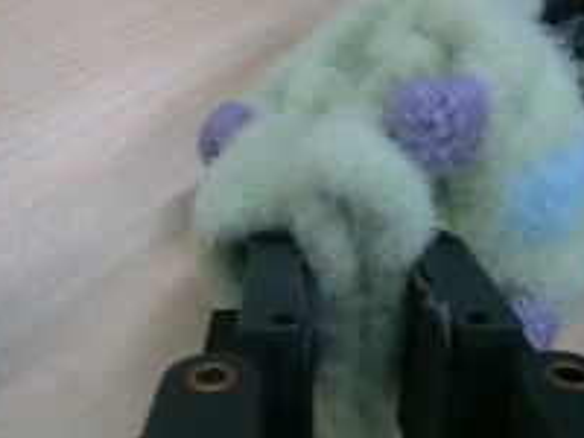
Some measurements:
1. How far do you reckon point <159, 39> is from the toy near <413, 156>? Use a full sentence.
Point <159, 39> and the toy near <413, 156> sit about 0.093 meters from each other.
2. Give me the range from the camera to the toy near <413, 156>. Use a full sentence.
The camera is separated from the toy near <413, 156> by 0.093 meters.
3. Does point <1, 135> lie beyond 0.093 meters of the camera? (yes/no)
yes
